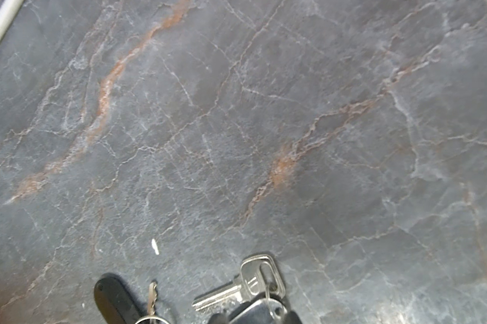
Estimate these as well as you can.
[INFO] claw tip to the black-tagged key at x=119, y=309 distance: 4.0 inches.
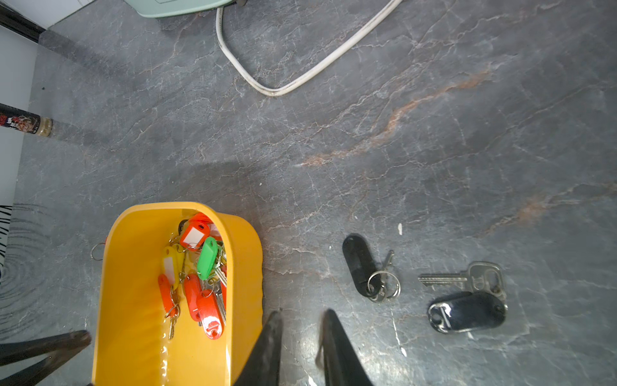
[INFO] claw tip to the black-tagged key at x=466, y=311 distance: 5.4 inches.
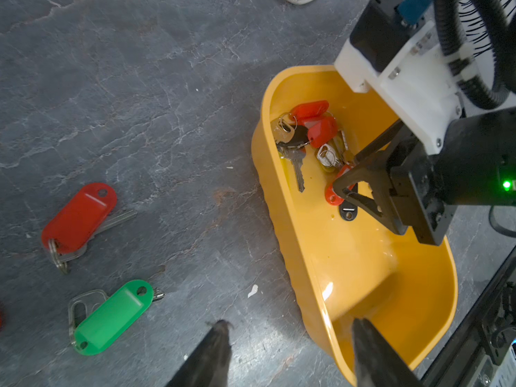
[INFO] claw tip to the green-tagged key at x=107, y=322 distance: 5.3 inches.
